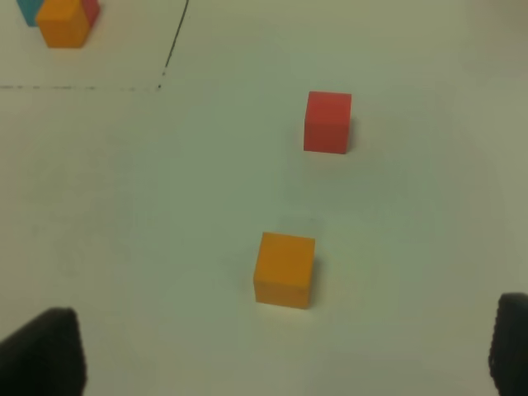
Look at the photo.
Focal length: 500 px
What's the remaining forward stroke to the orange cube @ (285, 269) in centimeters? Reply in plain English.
The forward offset of the orange cube @ (285, 269) from the gripper's fingertips along the tool axis is 21.0 cm.
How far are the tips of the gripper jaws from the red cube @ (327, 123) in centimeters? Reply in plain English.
Measured from the fingertips, the red cube @ (327, 123) is 34.4 cm away.
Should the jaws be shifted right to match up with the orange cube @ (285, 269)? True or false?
true
